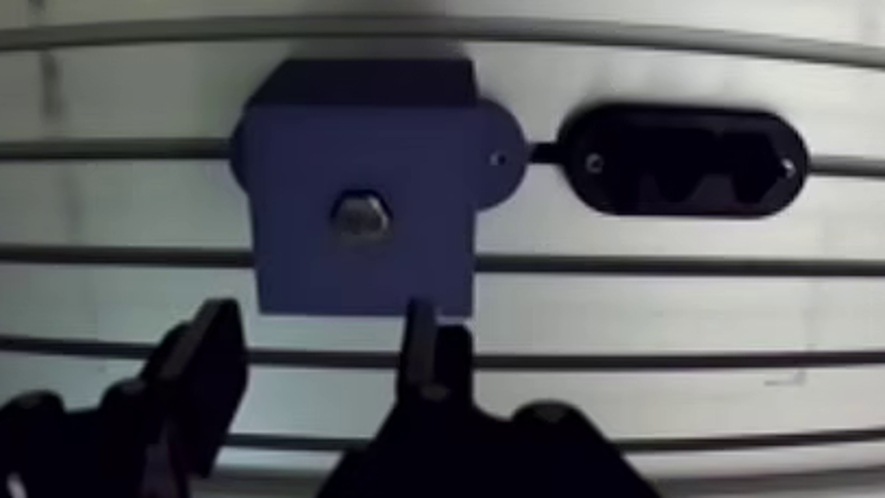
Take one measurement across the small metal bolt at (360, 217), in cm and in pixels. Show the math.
Real span ≈ 1.9 cm
Edges: (331, 217), (390, 217)
Span in the image = 390 - 331 = 59 px
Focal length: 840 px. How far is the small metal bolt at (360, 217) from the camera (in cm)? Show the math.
Depth = focal length * real span / span in the image = 840 * 1.9 / 59 = 27.1 cm
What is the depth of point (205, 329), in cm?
15.3
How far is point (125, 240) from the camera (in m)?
0.347
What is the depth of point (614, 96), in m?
0.327
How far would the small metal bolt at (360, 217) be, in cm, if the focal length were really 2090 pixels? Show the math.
Depth = focal length * real span / span in the image = 2090 * 1.9 / 59 = 67.3 cm
